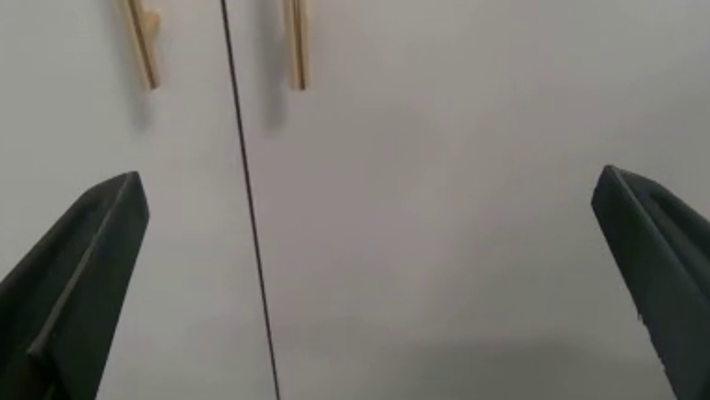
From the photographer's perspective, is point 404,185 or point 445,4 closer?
point 445,4

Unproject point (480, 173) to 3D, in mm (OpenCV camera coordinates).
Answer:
(74, -15, 361)

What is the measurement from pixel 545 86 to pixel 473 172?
6.6 centimetres

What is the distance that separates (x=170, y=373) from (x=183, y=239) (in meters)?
0.182

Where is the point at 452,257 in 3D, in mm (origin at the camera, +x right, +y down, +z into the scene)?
(66, 40, 413)

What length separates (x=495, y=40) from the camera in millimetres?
300

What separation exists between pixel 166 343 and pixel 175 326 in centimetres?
2.7

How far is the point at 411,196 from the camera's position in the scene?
37.0cm

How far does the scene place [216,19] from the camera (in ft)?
0.933

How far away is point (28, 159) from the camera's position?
1.104ft

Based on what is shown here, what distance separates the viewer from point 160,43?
0.959ft

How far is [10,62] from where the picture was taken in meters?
0.293

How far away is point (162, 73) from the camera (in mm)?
303

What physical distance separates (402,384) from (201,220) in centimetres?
26.4

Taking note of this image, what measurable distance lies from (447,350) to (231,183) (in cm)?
24.9

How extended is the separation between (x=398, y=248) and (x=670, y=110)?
180mm

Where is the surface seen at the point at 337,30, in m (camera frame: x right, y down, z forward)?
(-0.009, -0.082, 0.292)

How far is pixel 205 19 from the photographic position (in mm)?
284

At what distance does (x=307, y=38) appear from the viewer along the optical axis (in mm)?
282

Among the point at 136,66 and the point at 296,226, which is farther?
the point at 296,226

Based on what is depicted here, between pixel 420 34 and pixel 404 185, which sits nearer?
pixel 420 34
